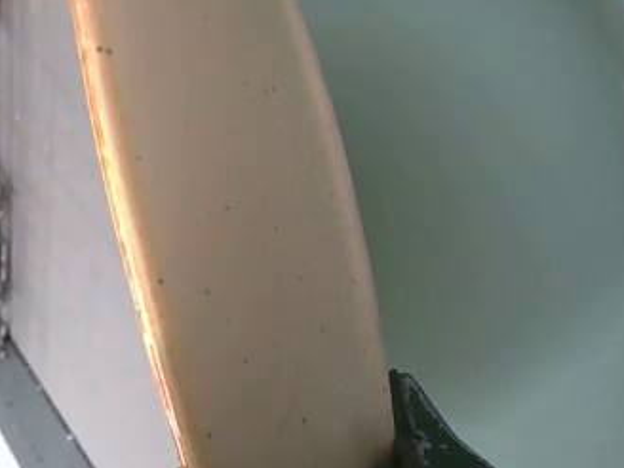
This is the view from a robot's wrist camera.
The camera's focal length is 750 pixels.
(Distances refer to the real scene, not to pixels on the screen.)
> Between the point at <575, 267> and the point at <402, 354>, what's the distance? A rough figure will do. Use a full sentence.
Measured point to point, the point at <575, 267> and the point at <402, 354> are 2 inches apart.
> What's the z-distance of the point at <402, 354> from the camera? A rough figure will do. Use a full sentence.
Judging by eye, the point at <402, 354> is 7 inches from the camera.
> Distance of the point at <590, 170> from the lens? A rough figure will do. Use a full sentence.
Looking through the camera, the point at <590, 170> is about 5 inches away.
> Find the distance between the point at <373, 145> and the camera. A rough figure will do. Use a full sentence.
The estimated depth of the point at <373, 145> from the camera is 7 inches.
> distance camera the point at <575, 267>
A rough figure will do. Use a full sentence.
The estimated depth of the point at <575, 267> from the camera is 6 inches.
